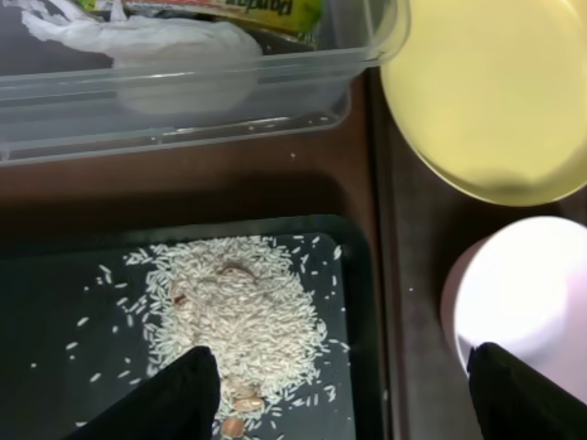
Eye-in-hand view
The camera depth at the spot at <13, 86> is 16cm.
Measured from the camera, the spot at <58, 349> is 25cm away.
The camera is separated from the spot at <431, 213> by 27cm.
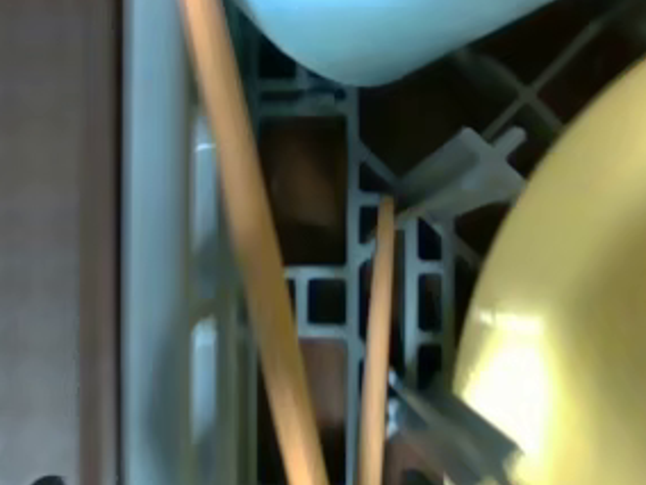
The camera depth at the spot at <89, 331> is 21cm.
Measured from the camera, the spot at <19, 23> is 21cm away.
The camera is separated from the spot at <396, 303> by 20cm.
